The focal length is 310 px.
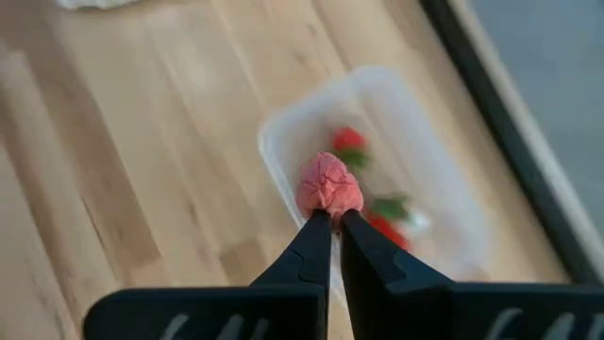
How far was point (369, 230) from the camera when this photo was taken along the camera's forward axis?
0.09m

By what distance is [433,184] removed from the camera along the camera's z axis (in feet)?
0.97

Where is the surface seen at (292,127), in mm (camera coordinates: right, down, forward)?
(-14, -43, 297)

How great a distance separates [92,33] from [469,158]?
0.39m

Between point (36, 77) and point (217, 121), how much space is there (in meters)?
0.17

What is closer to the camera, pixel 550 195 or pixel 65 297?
pixel 65 297

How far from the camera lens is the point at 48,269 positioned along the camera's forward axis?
0.27 m

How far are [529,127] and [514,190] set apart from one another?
0.07 m

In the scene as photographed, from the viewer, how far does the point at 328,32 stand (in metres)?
0.31

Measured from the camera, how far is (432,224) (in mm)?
291

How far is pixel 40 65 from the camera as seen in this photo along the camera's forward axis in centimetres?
28.8

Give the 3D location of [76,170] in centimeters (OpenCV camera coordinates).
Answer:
(-21.1, -0.1, 27.8)

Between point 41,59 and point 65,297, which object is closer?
point 65,297

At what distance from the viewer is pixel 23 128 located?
27.9 cm

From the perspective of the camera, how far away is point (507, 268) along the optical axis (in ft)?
0.95

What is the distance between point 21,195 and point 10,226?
0.03 meters

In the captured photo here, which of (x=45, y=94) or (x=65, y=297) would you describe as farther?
(x=45, y=94)
